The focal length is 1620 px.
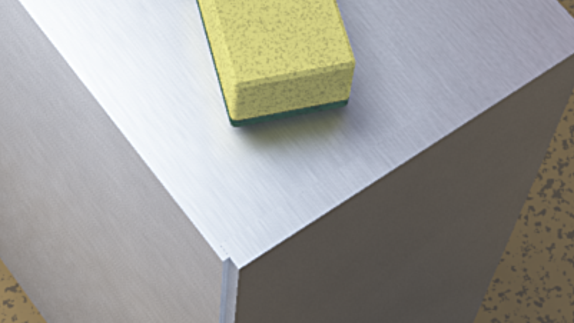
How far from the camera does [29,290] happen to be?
4.026 feet

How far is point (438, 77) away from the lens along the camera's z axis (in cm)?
79.0

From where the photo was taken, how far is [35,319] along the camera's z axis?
1237 mm

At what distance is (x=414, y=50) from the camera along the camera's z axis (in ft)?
2.611

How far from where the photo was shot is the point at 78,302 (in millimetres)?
1087

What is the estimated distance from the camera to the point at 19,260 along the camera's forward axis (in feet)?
3.915

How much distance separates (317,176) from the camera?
0.760m

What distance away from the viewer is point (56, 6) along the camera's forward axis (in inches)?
31.29

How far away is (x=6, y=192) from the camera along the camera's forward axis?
3.583 feet
